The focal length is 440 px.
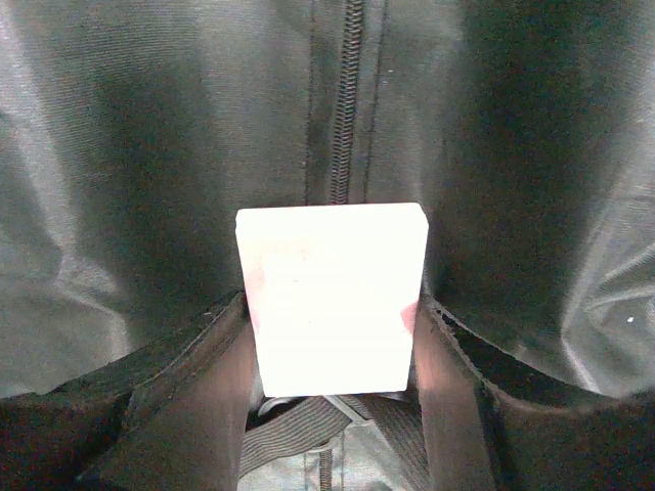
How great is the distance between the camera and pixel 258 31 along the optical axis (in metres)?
0.094

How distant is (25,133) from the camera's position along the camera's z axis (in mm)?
106

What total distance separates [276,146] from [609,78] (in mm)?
77

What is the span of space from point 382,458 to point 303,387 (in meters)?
0.066

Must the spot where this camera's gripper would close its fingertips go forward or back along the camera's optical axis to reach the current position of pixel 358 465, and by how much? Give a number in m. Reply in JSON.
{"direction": "forward", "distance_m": 0.040}

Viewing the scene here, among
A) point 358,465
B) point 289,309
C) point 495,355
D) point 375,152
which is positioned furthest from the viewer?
point 358,465

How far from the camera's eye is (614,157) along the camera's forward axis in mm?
104

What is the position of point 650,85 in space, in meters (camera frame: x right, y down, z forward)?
(0.071, -0.035, 0.093)

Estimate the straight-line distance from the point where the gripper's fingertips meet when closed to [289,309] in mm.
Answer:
23

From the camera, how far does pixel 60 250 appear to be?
13.1 cm

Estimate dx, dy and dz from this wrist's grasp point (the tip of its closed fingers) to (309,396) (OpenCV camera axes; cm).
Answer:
(-0.8, 3.4, 0.6)

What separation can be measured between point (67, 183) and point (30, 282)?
0.043m

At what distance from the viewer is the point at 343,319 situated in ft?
0.440

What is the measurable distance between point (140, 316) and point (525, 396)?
0.402 ft

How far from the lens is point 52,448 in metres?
0.051

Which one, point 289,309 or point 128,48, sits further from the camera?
point 289,309

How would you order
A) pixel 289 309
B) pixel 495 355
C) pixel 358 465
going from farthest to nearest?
pixel 358 465 > pixel 289 309 > pixel 495 355

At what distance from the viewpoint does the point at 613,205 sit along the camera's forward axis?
4.37 inches

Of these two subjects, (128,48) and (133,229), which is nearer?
(128,48)

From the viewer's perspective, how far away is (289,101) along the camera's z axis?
4.05 inches

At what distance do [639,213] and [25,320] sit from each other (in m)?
0.189

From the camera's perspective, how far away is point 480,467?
0.064m

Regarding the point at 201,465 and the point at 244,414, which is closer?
the point at 201,465

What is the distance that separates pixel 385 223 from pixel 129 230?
7.2cm

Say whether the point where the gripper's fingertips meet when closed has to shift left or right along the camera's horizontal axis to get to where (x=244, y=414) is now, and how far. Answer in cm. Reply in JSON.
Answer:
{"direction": "left", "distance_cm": 2.5}

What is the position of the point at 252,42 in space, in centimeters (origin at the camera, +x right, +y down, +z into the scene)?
(-1.6, -4.4, 9.6)

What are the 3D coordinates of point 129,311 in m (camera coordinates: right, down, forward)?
(-0.064, 0.021, 0.146)
